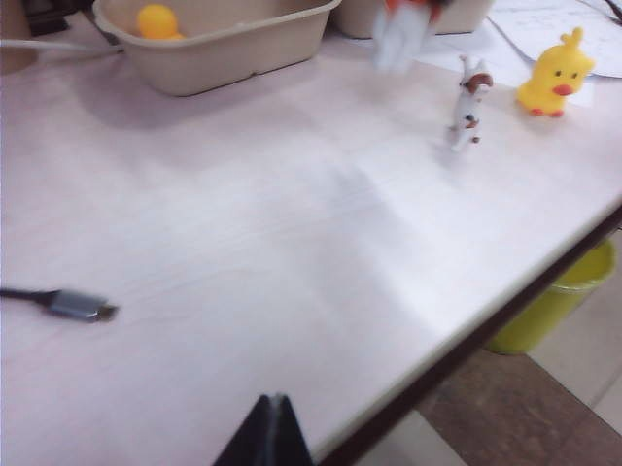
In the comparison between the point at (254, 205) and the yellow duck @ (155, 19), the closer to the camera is the point at (254, 205).
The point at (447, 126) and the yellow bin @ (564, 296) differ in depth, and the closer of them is the point at (447, 126).
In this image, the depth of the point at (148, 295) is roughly 214 mm.
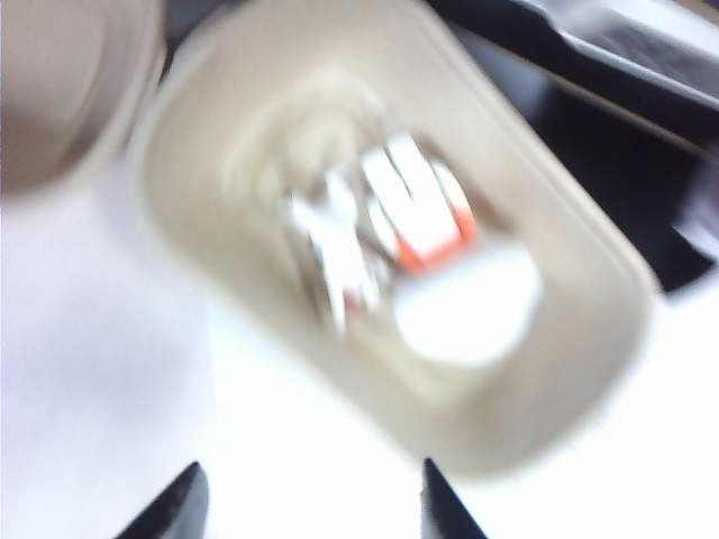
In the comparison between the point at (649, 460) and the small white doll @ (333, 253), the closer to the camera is the small white doll @ (333, 253).
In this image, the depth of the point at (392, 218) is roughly 195 mm.
